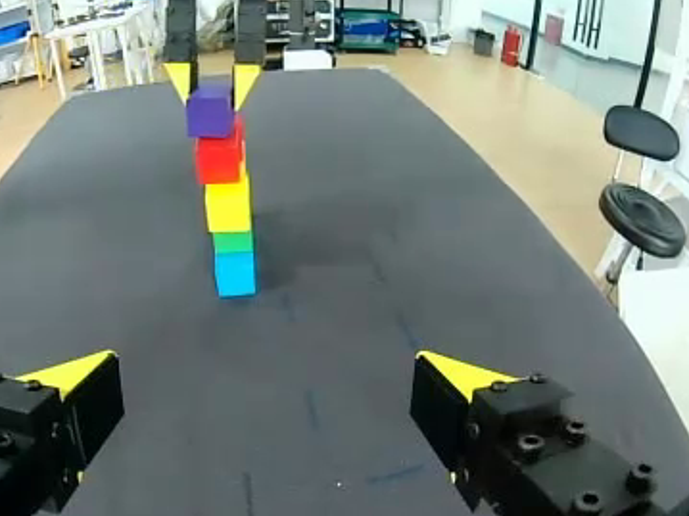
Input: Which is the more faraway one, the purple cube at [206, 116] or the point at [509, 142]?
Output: The point at [509, 142] is deeper.
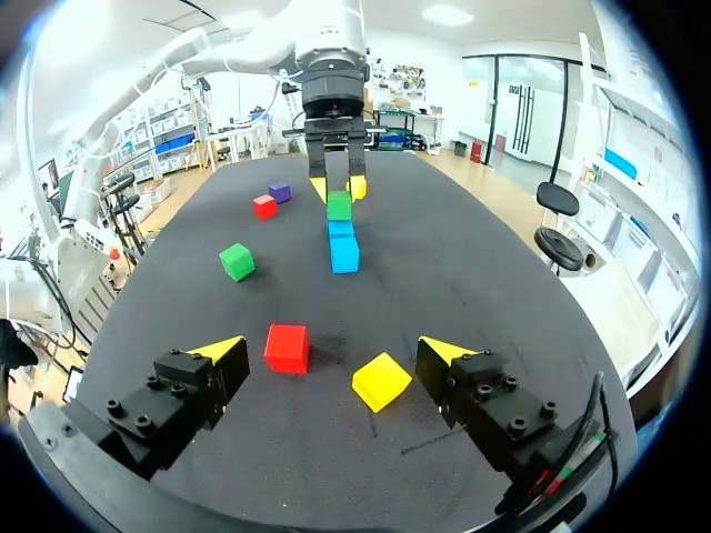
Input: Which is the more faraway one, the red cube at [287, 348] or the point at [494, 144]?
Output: The point at [494, 144] is deeper.
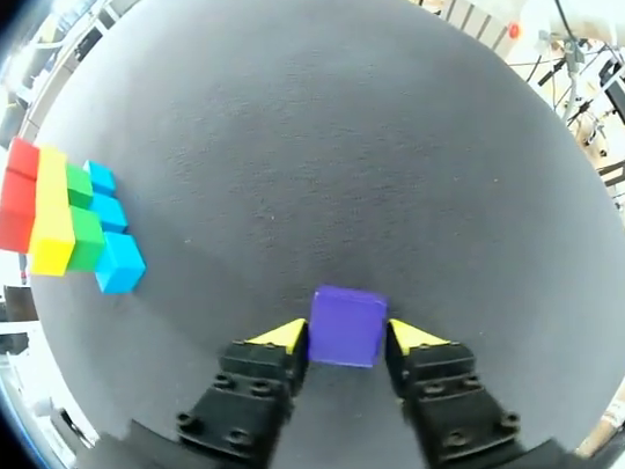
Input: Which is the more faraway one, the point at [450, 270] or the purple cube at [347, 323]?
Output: The point at [450, 270] is deeper.
